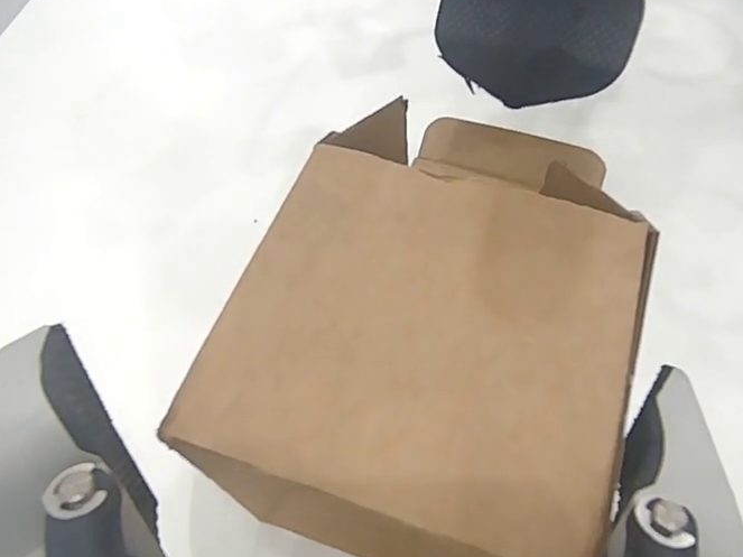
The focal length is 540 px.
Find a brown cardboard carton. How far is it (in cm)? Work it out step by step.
Pixel: (419, 372)
Opposite edges: (246, 268), (625, 412)
Size in pixels = √((625 - 246)² + (412 - 268)²) = 405 px
Actual size ≈ 8.0 cm
Distance from the camera = focal length · actual size / size in pixels = 540 · 8.0 / 405 = 10.7 cm
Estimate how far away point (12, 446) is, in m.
0.08
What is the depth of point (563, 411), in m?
0.10
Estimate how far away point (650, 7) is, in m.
0.29
